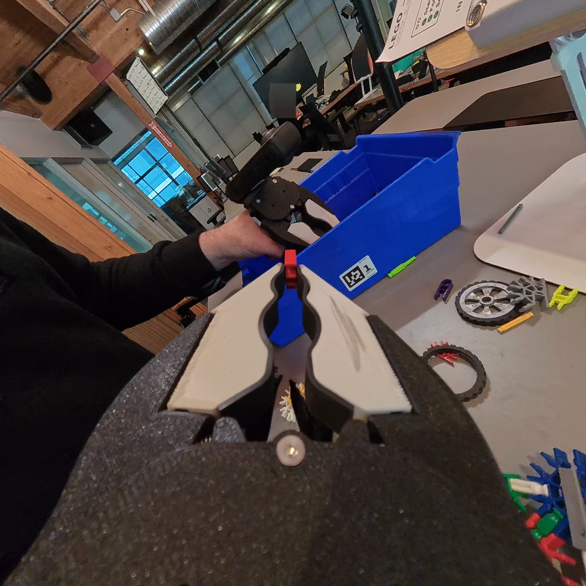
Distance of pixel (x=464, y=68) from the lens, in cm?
154.2
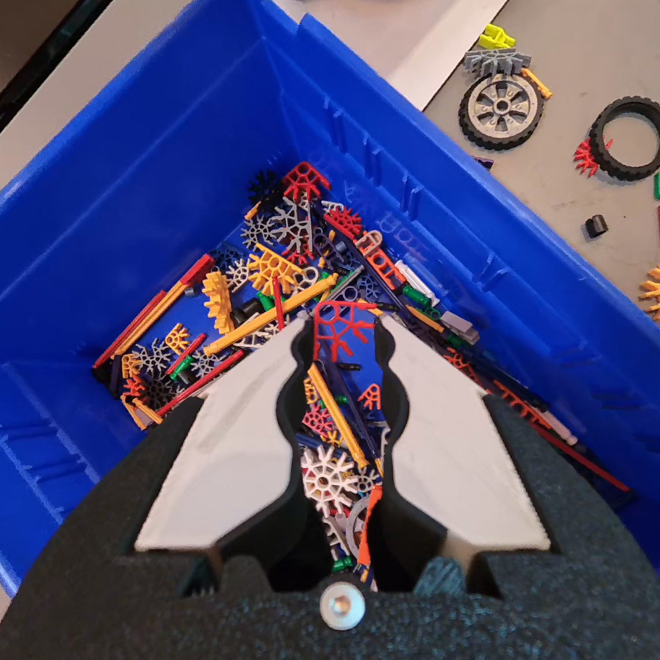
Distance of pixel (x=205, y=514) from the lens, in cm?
6.6
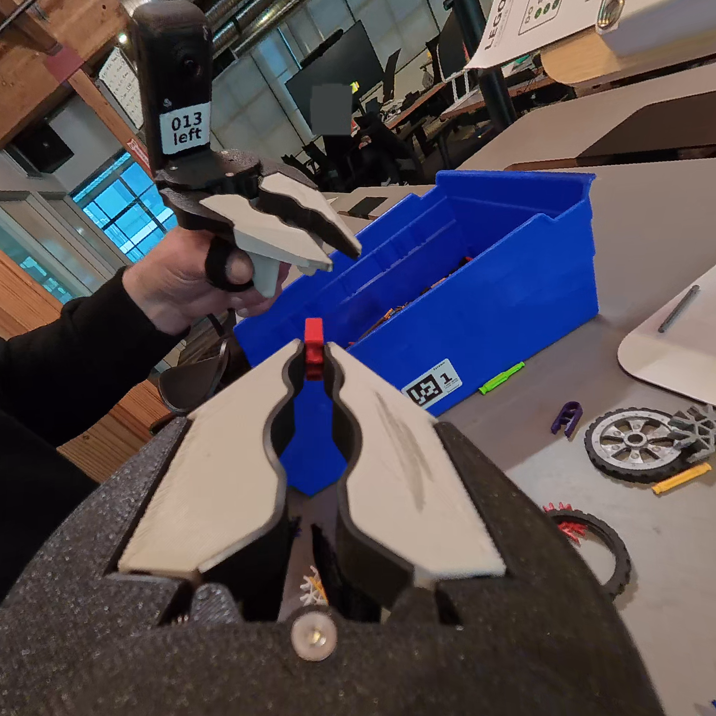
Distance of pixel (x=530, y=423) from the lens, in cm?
26.8
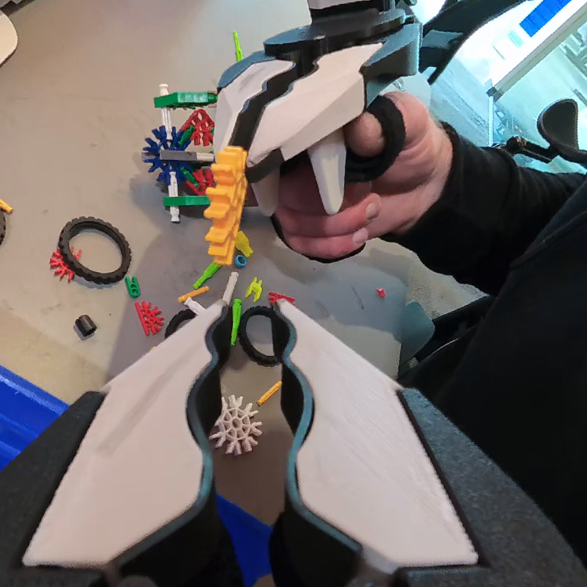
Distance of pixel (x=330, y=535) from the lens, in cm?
6.3
